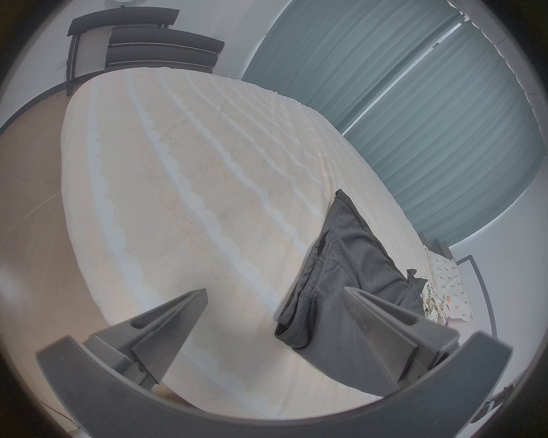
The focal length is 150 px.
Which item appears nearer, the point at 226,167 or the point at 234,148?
the point at 226,167

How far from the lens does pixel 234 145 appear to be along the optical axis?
0.215 metres

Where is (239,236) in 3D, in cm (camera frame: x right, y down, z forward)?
(-3.4, 1.7, 14.4)

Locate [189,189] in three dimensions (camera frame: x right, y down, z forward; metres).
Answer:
(-0.086, -0.030, 0.138)

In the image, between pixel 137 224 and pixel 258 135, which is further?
pixel 258 135

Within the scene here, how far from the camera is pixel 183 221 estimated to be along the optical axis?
12.0cm

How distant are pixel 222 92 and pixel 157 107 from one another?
8.92 inches

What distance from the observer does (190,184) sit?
0.141 m

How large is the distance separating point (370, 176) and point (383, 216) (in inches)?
16.07

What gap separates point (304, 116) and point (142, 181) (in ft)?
2.328

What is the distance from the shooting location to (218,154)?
0.186 meters

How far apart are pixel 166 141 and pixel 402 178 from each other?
1.774m

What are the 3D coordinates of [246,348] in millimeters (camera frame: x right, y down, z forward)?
(-22, 104, 94)

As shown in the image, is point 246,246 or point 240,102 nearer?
point 246,246

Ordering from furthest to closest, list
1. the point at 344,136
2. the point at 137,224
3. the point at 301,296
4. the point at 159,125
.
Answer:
the point at 344,136, the point at 159,125, the point at 301,296, the point at 137,224

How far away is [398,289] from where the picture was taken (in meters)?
0.274

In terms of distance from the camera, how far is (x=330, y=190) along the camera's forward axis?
304 millimetres

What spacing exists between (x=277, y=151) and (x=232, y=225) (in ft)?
0.647

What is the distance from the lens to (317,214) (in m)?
0.236

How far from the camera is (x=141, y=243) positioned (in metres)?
0.092

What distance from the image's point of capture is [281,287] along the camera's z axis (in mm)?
140

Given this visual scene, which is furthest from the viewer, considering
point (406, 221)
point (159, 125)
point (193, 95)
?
point (406, 221)

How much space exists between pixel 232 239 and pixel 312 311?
0.339ft
